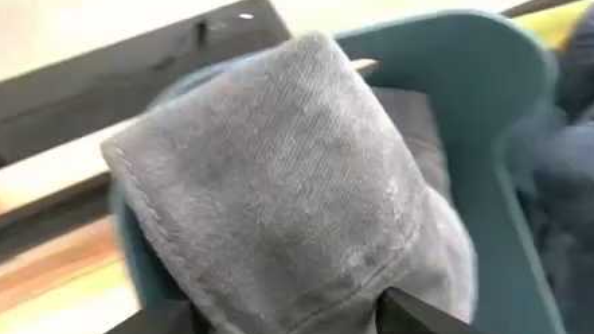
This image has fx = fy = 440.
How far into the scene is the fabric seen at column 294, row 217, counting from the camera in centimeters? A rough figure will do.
roughly 11 centimeters

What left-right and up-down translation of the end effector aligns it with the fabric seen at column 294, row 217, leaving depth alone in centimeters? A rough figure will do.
left 0 centimeters / up 2 centimeters

